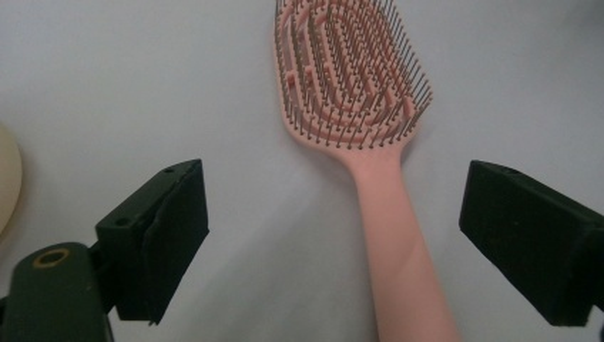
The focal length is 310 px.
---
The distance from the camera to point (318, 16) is 184 mm.
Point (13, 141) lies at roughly 146 mm from the camera.
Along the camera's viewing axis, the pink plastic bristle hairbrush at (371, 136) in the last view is 143 mm out.
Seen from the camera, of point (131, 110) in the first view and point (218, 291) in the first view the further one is point (131, 110) in the first view.
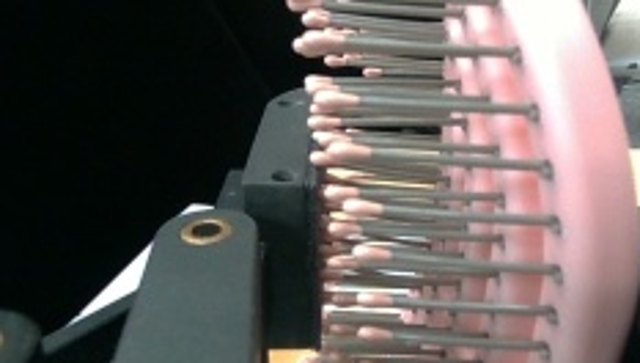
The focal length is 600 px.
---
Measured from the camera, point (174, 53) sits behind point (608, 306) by 1148 mm.
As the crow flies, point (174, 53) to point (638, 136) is 1089 mm.
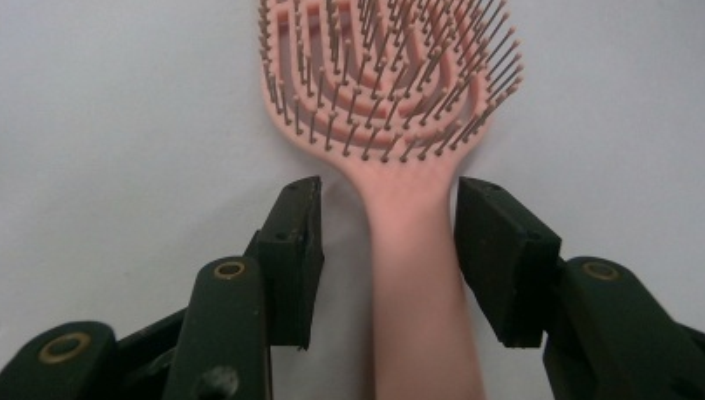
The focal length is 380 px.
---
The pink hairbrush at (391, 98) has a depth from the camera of 94 mm.
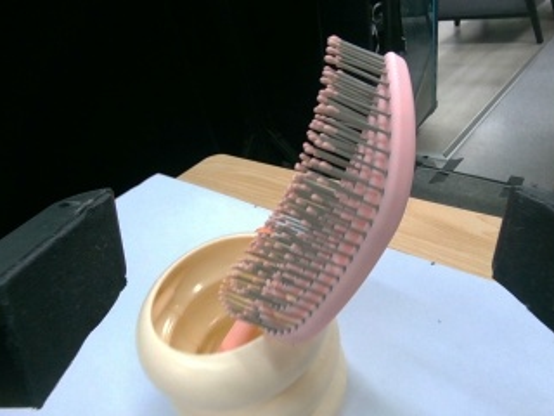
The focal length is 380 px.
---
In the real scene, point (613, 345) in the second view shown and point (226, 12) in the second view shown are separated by 1270 mm, point to point.
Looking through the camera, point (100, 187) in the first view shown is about 153 mm away.
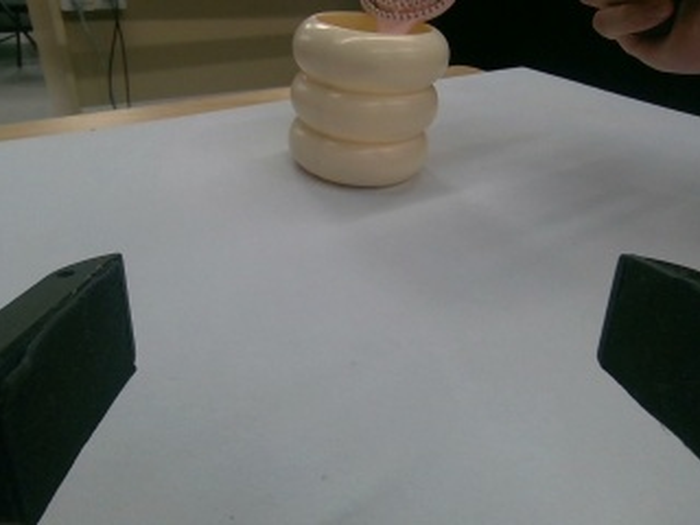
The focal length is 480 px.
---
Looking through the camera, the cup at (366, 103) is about 299 mm away.
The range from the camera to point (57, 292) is 70 mm.
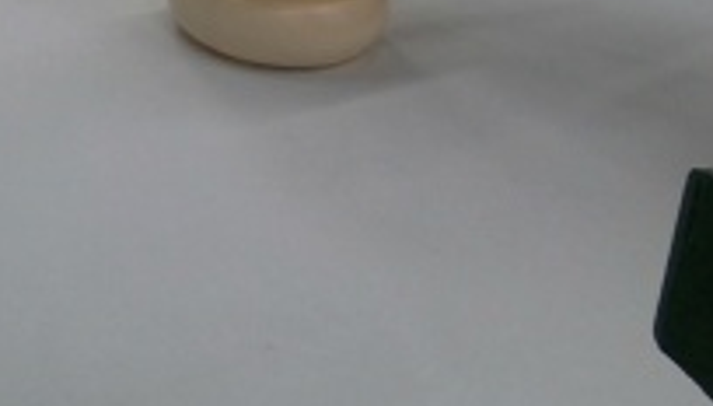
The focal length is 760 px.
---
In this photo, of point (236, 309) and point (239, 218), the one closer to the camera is point (236, 309).
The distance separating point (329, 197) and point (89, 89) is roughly 112 mm.
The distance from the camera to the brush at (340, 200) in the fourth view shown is 120 mm.
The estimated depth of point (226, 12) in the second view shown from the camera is 1256 mm.
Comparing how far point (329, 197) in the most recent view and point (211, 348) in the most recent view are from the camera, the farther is point (329, 197) in the most recent view.
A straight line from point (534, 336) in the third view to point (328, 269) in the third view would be 58 mm long.
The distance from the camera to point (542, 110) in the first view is 175 mm.
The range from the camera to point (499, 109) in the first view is 175 mm.
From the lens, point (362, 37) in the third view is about 101 mm away.
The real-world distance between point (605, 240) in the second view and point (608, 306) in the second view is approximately 7 mm.
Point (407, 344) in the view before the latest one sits 218 mm from the camera.
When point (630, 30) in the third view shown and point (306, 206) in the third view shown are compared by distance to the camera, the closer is point (306, 206) in the third view shown.
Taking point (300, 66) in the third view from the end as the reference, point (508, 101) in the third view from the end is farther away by 780 mm.
